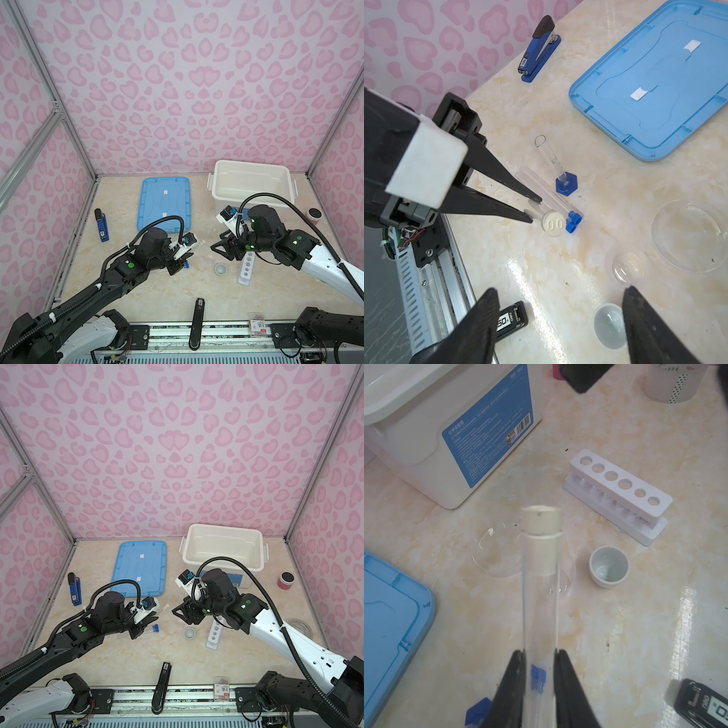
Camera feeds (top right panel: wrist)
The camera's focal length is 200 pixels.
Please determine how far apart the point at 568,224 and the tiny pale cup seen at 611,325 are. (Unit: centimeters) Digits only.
13.6

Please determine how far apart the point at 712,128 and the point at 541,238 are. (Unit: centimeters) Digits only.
32.4

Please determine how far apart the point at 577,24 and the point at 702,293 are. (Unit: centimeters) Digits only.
61.3

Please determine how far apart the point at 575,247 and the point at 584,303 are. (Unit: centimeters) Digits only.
7.3

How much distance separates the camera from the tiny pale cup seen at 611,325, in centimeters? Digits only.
25.5

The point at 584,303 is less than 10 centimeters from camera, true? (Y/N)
N

